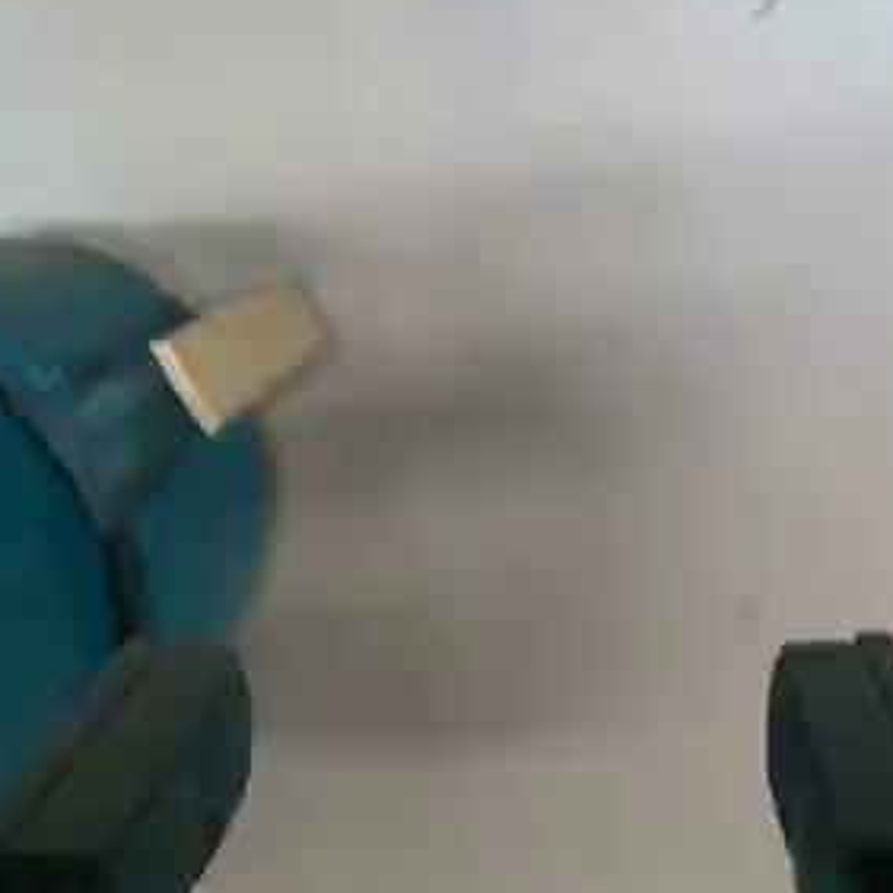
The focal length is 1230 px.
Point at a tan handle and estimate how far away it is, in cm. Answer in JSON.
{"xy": [239, 351], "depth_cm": 48.2}
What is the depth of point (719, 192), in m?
0.524
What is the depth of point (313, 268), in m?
0.537
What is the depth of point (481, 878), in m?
0.580
